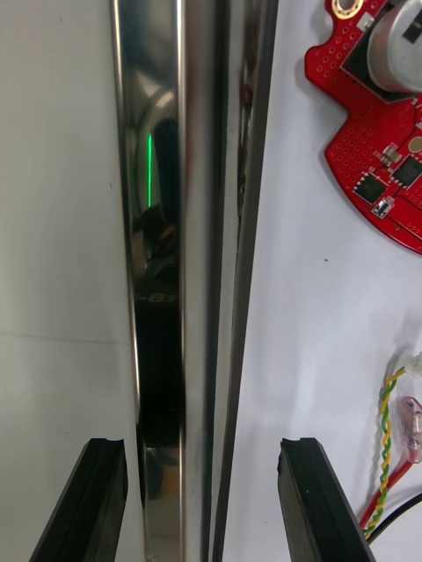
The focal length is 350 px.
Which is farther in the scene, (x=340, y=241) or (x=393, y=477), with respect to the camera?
(x=393, y=477)

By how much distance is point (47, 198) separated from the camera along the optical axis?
94mm

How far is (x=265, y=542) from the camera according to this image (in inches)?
5.36

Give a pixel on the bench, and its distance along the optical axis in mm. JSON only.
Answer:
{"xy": [61, 263], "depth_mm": 101}

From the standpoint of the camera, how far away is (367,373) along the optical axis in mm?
105

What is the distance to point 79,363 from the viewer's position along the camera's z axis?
113 mm

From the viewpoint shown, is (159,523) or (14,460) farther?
(14,460)

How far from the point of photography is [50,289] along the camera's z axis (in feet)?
0.341

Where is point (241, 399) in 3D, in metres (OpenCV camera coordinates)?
(0.012, 0.038, 0.111)

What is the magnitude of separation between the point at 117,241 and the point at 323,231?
56mm

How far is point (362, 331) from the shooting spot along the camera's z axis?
10.0 cm

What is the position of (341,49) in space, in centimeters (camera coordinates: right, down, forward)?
(2.9, -4.9, 7.2)

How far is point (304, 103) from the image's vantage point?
0.080 metres

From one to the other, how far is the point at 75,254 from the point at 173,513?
0.076 metres

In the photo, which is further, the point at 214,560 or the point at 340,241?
the point at 214,560

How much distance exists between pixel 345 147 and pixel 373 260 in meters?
0.031

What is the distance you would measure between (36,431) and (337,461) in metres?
0.108

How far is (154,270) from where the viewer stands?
65 millimetres
